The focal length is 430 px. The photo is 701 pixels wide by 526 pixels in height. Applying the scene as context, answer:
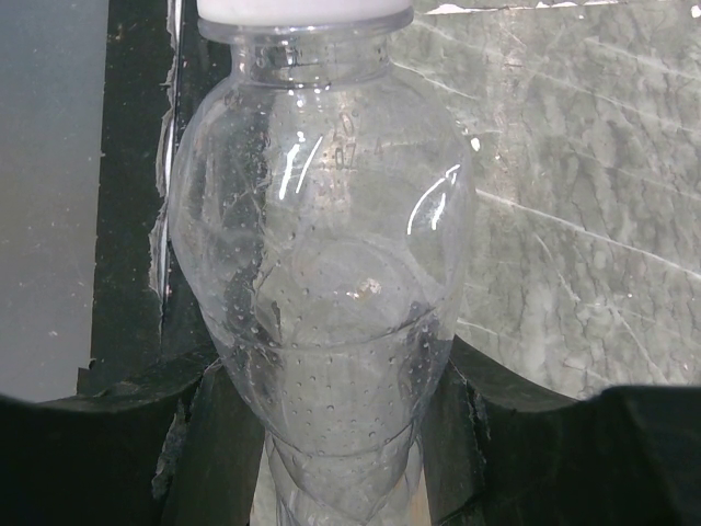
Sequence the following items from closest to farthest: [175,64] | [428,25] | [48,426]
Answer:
[48,426]
[428,25]
[175,64]

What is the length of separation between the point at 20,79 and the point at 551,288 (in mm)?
391

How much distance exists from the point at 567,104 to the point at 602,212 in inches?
2.62

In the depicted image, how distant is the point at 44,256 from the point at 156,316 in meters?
0.097

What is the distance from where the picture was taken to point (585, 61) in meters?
0.252

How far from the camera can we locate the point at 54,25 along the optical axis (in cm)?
30.6

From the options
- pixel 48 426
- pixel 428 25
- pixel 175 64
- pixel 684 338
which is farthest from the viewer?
pixel 175 64

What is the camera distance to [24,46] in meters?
0.309

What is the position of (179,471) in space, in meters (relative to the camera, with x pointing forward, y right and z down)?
(0.067, -0.028, 0.033)

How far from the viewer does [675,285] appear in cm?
23.8

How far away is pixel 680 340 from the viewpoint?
237mm

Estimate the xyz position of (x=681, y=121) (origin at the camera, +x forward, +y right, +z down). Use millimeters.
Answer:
(242, 184, -79)

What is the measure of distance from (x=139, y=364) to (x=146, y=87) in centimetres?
18.7

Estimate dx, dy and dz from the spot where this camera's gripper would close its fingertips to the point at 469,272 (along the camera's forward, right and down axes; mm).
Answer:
(107, 71, -12)

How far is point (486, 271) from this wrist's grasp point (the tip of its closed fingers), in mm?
134

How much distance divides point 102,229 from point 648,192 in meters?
0.345

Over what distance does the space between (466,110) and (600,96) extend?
0.077m

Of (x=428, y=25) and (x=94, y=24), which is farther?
(x=94, y=24)

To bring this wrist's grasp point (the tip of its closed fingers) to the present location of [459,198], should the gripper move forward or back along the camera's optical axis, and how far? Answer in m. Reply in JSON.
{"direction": "forward", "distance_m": 0.108}

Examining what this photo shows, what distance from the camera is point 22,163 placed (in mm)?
305

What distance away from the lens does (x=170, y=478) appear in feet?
0.213

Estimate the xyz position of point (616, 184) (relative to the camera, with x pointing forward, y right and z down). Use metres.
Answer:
(0.246, 0.149, -0.044)

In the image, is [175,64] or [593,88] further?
[175,64]

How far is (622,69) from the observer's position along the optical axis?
0.248 meters

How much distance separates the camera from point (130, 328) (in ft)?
0.934

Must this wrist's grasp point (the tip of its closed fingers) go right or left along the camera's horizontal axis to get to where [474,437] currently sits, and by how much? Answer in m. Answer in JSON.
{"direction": "right", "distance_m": 0.021}

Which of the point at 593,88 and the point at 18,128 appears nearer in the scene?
the point at 593,88
